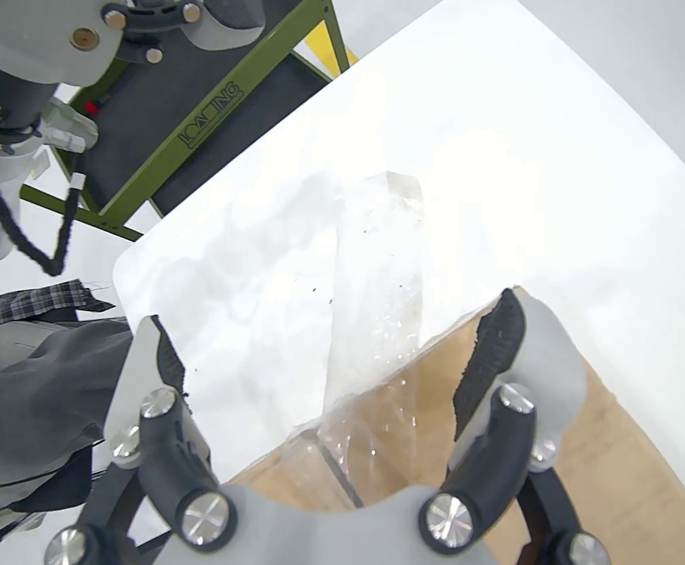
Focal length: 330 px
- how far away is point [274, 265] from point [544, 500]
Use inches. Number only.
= 12.7
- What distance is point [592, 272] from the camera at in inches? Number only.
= 10.9
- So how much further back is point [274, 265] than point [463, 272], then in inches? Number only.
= 2.0
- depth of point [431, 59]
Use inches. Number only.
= 13.8
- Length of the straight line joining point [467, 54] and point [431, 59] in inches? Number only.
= 1.5
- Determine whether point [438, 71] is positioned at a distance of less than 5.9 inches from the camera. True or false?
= False.
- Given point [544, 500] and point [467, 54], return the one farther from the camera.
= point [467, 54]
